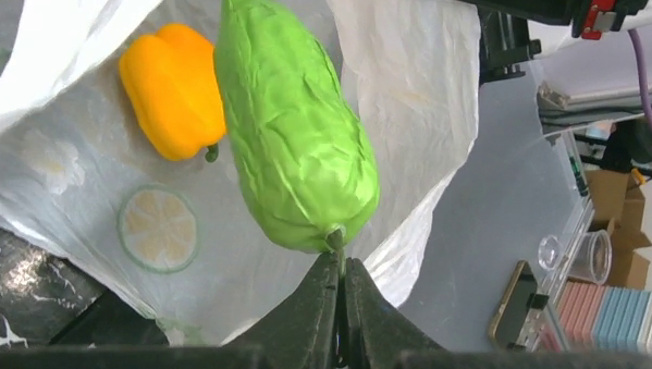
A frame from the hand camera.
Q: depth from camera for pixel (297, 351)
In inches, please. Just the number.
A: 2.9
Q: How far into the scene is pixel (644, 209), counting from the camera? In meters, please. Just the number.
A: 2.650
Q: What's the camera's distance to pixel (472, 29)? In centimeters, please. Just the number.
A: 22.3
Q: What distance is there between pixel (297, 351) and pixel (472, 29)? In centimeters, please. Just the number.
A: 19.4
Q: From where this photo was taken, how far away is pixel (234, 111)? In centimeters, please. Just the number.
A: 14.9
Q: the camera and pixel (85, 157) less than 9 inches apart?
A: No.
